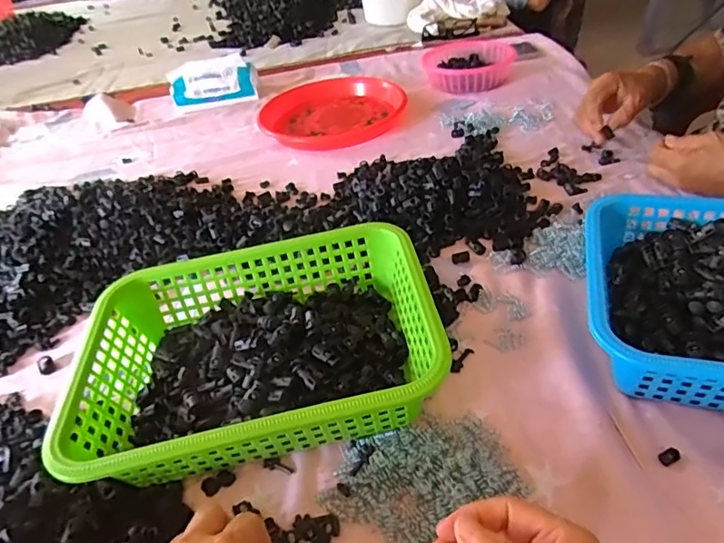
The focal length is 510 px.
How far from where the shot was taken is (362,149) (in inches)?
32.53

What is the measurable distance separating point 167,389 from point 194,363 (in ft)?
0.109

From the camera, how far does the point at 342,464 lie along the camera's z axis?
1.337ft

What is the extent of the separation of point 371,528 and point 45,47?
1.602m

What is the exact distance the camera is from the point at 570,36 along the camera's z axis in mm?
1517

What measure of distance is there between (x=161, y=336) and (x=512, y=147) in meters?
0.544

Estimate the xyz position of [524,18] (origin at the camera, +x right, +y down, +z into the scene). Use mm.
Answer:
(466, -723, 1448)

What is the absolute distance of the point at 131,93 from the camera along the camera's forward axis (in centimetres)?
114.1

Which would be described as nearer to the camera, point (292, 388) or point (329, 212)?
point (292, 388)

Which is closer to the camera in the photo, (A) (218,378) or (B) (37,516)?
(B) (37,516)

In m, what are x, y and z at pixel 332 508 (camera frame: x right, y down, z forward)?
(-0.022, 0.177, 0.384)

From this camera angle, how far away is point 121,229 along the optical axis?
0.654 metres

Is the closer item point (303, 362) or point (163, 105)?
point (303, 362)

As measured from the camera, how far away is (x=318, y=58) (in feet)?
3.828

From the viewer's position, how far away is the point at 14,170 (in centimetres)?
90.5

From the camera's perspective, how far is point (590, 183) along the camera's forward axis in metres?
0.661

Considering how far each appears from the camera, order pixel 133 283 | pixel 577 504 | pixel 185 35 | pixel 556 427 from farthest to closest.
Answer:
pixel 185 35 → pixel 133 283 → pixel 556 427 → pixel 577 504

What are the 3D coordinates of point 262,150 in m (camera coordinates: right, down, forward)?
(-0.162, -0.200, 0.852)

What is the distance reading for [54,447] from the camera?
0.374 metres

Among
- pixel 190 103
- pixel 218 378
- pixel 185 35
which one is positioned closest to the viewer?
pixel 218 378

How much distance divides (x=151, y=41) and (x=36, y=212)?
0.932 meters

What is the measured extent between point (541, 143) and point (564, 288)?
0.324 meters

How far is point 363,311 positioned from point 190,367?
0.168 m
